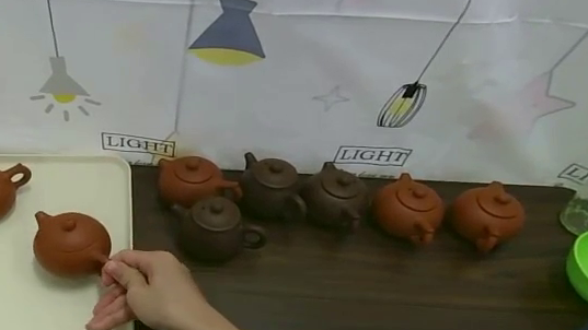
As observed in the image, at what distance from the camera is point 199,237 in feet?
1.878

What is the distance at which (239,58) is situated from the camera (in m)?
0.568

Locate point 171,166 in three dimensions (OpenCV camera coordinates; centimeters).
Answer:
(-14.0, 0.0, 62.1)

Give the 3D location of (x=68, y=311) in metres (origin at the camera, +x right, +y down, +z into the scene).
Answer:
(-0.228, 0.165, 0.505)

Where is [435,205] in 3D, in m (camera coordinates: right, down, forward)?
(0.154, 0.054, 0.660)

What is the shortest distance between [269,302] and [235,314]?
4.3 cm

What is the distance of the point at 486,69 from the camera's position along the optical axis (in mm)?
633

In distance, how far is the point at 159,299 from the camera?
17.21 inches

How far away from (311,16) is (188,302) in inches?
12.27

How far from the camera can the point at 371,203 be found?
0.676 metres

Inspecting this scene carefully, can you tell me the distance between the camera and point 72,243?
0.497 m

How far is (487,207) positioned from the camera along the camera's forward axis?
2.214ft

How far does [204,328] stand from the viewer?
0.429m

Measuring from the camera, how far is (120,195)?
63.1cm
